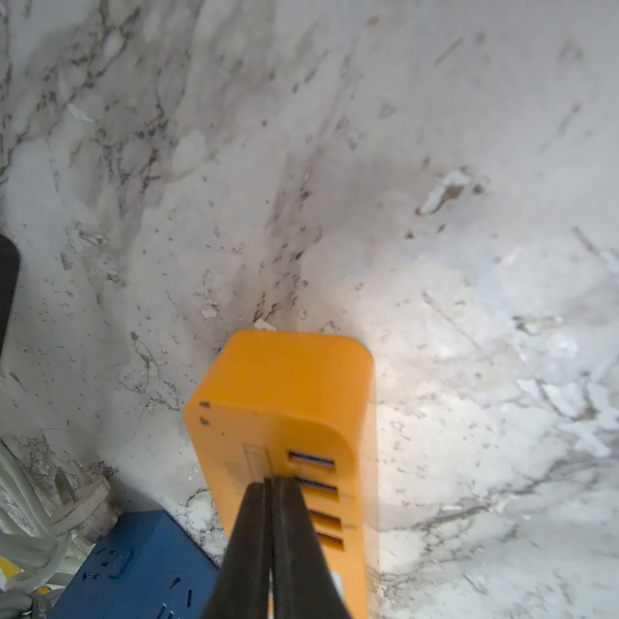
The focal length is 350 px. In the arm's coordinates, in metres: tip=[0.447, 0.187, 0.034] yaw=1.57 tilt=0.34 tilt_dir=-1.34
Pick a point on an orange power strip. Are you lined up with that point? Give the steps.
Orange power strip: at (279, 411)
Going straight down, the gripper lands at: (297, 407)
Offset right in the image ~ 0.002 m
Offset up in the image ~ 0.030 m
Image right, in the arm's axes = (cos(yaw), sin(yaw)) = (cos(1.57), sin(1.57)) = (0.001, 1.000)
Image up, in the arm's axes = (-sin(yaw), cos(yaw)) = (-1.000, 0.001)
Move = offset right * image right + offset up * image up = 0.002 * (0.001, 1.000) + 0.030 * (-1.000, 0.001) = (-0.030, 0.002) m
New position = tip + move = (0.447, 0.187) + (-0.030, 0.002) = (0.417, 0.189) m
Length of the move = sqrt((-0.030)**2 + 0.002**2) = 0.030 m
Lined up (within 0.02 m)? 0.030 >= 0.02, so no
